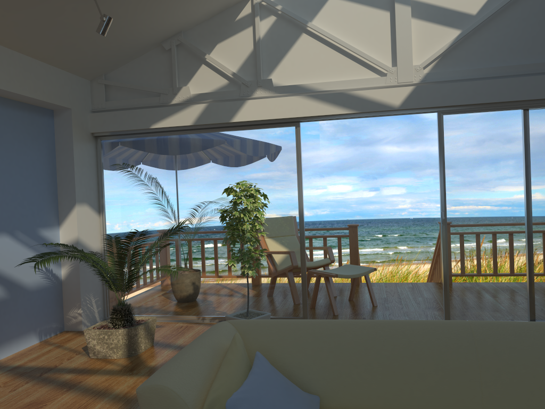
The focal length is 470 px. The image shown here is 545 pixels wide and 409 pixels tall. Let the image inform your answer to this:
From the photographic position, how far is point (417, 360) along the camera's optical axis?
2013mm

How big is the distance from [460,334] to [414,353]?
0.22 metres

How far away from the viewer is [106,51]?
4530 millimetres

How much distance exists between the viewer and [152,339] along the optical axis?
4.11 metres

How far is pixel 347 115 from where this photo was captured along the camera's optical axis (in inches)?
175

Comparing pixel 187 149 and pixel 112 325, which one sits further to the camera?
pixel 187 149

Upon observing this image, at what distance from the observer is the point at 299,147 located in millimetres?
4604

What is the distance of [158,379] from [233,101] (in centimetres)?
340

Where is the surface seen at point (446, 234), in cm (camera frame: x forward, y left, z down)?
(431, -159, 27)

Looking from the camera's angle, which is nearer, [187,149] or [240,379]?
[240,379]

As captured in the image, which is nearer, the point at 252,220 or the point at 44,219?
the point at 252,220

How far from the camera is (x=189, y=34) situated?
15.7 ft

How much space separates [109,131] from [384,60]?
9.37ft

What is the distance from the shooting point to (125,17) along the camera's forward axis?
4109 millimetres

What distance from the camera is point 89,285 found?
4.82 metres

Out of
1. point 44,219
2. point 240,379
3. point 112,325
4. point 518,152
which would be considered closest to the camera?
point 240,379

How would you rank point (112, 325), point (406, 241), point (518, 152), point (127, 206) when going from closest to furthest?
point (112, 325)
point (518, 152)
point (127, 206)
point (406, 241)

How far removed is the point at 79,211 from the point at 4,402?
2057 mm

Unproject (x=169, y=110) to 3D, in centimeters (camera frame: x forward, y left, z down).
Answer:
(476, 104, -95)

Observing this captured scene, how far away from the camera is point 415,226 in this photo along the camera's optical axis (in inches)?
421

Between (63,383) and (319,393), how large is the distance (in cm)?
215

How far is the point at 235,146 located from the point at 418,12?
6.98ft

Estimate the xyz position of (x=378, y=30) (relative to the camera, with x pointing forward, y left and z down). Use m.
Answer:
(4.42, -0.99, -1.63)
